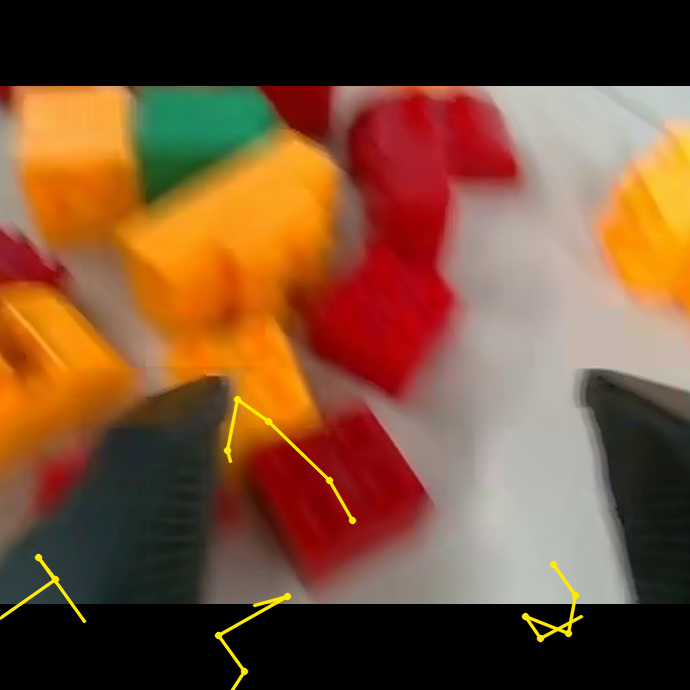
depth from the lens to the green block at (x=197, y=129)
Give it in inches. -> Looks like 8.6 inches.
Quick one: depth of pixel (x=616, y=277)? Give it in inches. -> I'd estimate 9.4 inches.
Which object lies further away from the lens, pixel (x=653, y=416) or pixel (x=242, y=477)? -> Pixel (x=242, y=477) is farther.
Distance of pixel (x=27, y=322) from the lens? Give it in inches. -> 7.0 inches.
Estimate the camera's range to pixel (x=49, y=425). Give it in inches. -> Looks like 7.0 inches.
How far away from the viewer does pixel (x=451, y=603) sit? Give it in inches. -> About 6.8 inches.
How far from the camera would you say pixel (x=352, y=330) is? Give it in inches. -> I'd estimate 7.8 inches.
